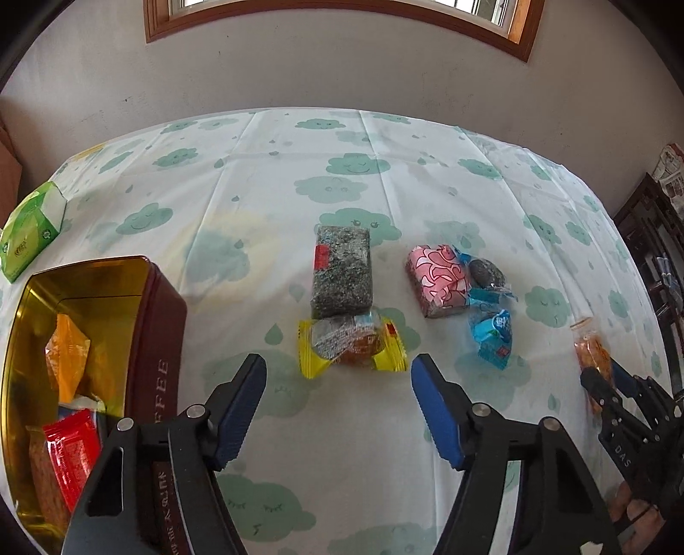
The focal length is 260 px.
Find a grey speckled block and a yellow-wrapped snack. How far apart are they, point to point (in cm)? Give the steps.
Grey speckled block: at (343, 276), depth ≈ 15.5 cm
Yellow-wrapped snack: at (364, 340), depth ≈ 13.9 cm
Gap across the image ≈ 3.6 cm
Depth gap = 15.5 − 13.9 = 1.6 cm
Total distance = √(gap across the image² + depth gap²) = √(3.6² + 1.6²) = 3.9 cm
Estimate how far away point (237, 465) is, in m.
0.12
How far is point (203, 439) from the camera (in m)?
0.06
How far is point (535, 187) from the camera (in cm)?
30.4
